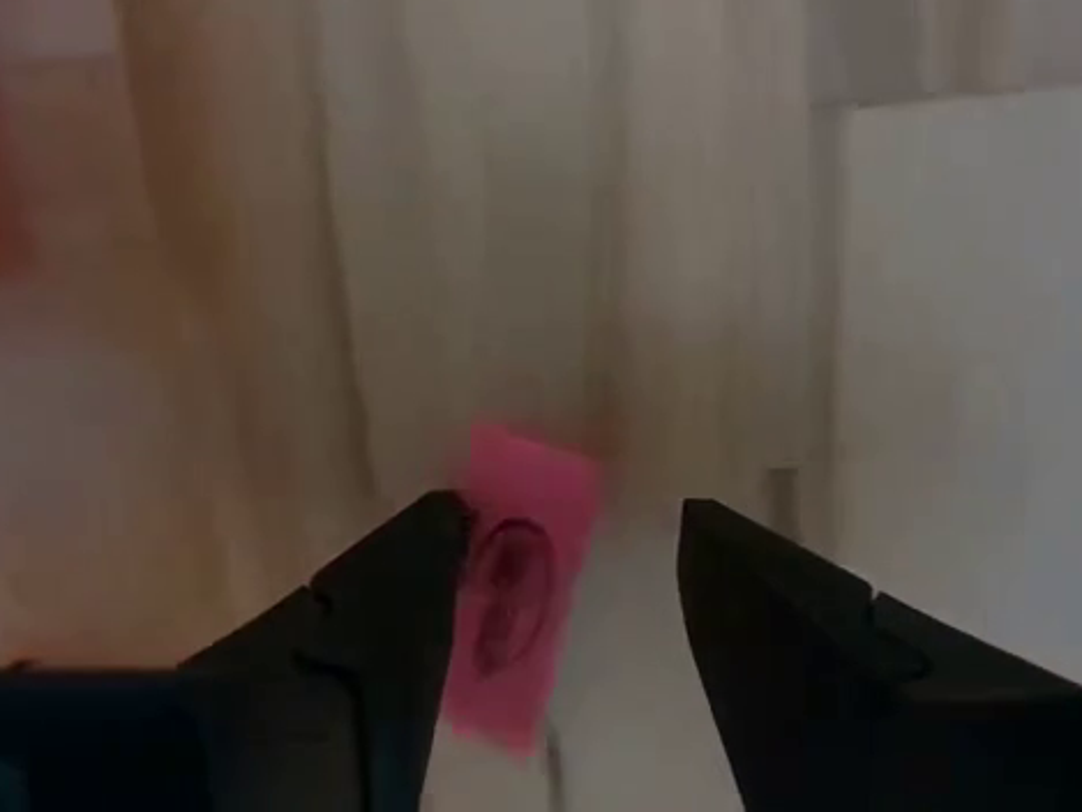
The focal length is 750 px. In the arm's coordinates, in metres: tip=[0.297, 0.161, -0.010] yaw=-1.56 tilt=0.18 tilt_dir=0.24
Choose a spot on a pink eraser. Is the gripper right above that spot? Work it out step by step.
Pink eraser: at (513, 587)
Going straight down, the gripper lands at: (581, 533)
Offset right in the image ≈ -0.009 m
Offset up in the image ≈ -0.006 m
Image right, in the arm's axes = (cos(yaw), sin(yaw)) = (cos(-1.56), sin(-1.56)) = (0.011, -1.000)
Image up, in the arm's axes = (-sin(yaw), cos(yaw)) = (1.000, 0.011)
Move = offset right · image right + offset up · image up = -0.009 · (0.011, -1.000) + (-0.006) · (1.000, 0.011) = (-0.006, 0.009) m
Goal = tip + move = (0.297, 0.161) + (-0.006, 0.009) = (0.291, 0.170) m
Distance to move = √((-0.006)² + 0.009²) = 0.011 m
Lined up (within 0.02 m)? 0.011 < 0.02, so yes
